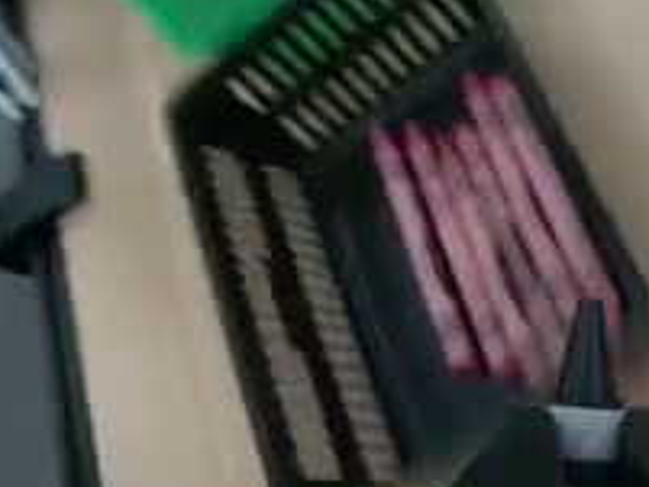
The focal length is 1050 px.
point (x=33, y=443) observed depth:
1.755 metres
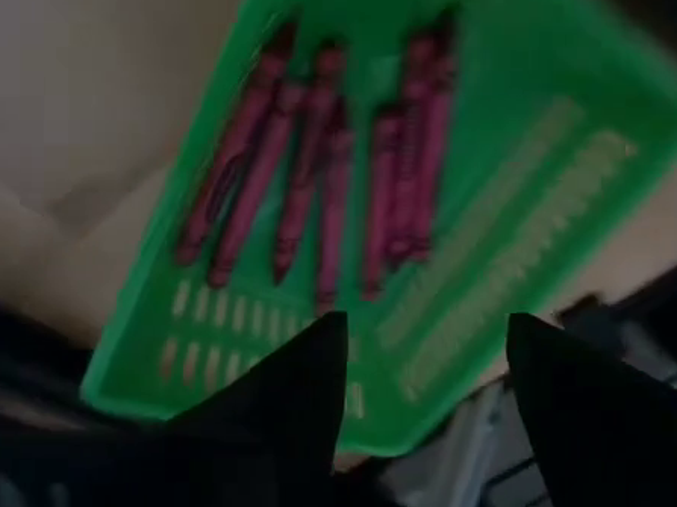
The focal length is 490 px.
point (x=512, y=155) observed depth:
0.169 metres
